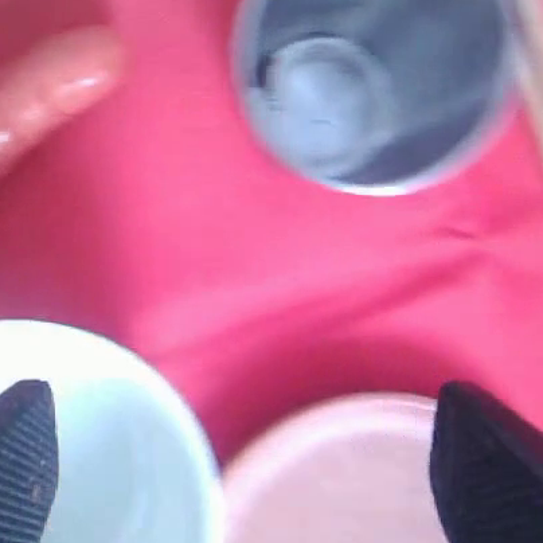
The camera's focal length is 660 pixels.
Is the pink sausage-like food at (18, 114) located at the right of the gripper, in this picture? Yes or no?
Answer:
No
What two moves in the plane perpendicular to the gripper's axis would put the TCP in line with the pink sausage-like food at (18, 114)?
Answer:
Left 3.0 in, up 1.4 in
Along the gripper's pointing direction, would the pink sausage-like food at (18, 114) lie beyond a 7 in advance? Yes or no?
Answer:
No
